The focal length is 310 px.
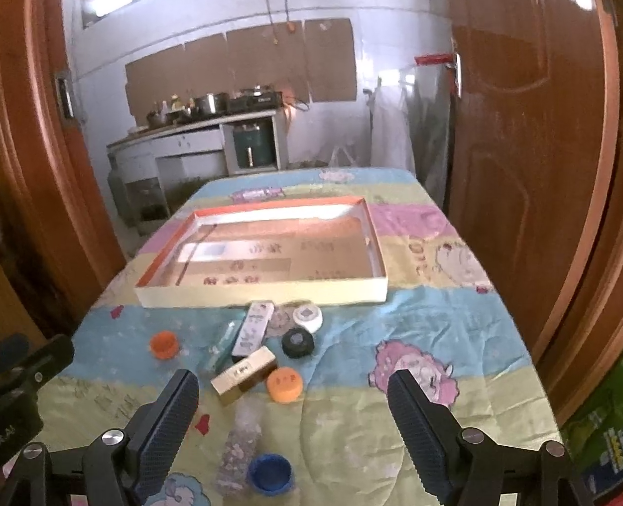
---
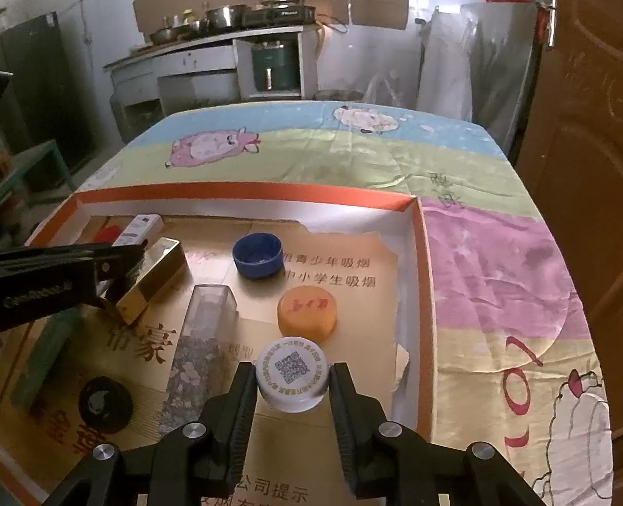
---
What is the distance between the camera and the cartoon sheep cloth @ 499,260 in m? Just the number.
0.194
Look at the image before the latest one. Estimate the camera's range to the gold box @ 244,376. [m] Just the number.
0.236
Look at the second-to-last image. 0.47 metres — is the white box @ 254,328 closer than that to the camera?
yes
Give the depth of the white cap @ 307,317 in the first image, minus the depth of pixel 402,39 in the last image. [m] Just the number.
-1.150
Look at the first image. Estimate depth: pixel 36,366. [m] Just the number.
0.097
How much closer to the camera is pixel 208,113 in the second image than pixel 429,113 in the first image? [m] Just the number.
1.138
